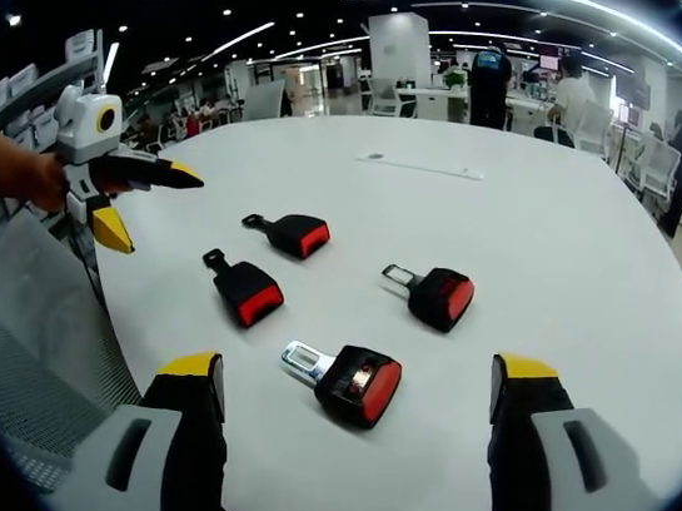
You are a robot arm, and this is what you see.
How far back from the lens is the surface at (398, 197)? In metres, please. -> 0.427 m
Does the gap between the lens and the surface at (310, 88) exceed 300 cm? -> yes
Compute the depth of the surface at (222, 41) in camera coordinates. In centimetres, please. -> 398.8 cm
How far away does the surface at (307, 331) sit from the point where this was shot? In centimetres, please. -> 23.1 cm
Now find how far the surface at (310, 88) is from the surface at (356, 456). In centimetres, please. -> 607.6 cm
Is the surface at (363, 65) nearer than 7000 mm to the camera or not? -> yes
